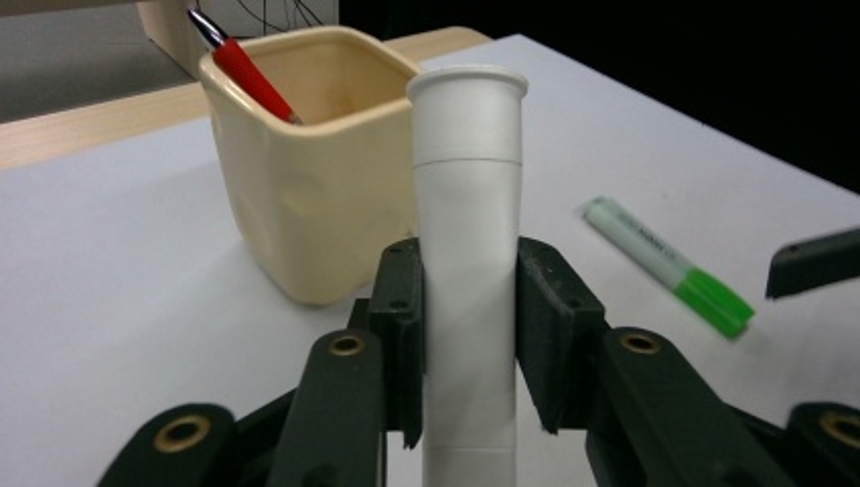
- For the marker located at (x=696, y=289), is its width over 1 cm?
- Yes
- Which one is less deep in the scene, the marker located at (x=696, y=289) or the white tube located at (x=467, y=96)?
- The white tube, it seems.
- how far away is the white tube located at (x=467, y=96) from the marker located at (x=696, y=289)
- About 24.5 cm.
